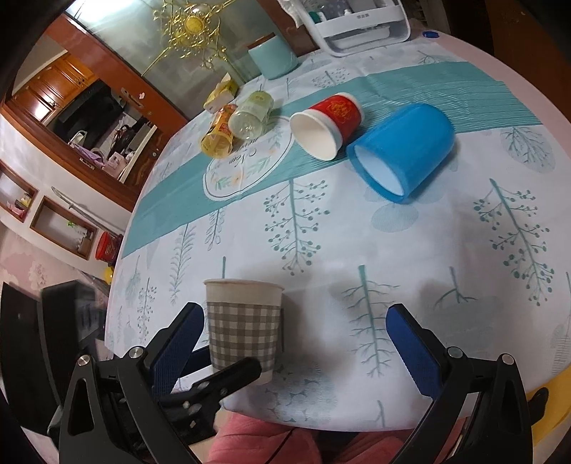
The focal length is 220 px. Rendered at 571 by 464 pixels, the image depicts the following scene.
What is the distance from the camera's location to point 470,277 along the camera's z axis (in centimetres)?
14.5

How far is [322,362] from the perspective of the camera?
0.583 ft

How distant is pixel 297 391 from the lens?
0.573 feet

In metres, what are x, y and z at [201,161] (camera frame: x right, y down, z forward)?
(-0.225, -0.203, 0.471)

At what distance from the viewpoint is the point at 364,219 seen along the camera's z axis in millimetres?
216

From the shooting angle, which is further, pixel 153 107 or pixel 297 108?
pixel 153 107

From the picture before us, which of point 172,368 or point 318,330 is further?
point 318,330

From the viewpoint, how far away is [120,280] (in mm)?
472

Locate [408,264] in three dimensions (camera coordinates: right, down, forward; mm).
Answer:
(103, 18, 178)

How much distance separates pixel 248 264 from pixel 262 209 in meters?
0.078

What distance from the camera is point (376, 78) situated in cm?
31.5

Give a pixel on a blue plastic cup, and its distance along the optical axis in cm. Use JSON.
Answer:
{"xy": [403, 150], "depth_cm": 16.2}

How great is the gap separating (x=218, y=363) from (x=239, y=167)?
31.5cm

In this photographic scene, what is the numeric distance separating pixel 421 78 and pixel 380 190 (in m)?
0.292

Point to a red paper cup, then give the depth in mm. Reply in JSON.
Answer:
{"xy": [328, 125], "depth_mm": 221}

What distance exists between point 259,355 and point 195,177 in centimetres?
42.1

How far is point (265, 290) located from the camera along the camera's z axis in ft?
0.547

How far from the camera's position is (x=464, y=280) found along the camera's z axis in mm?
147
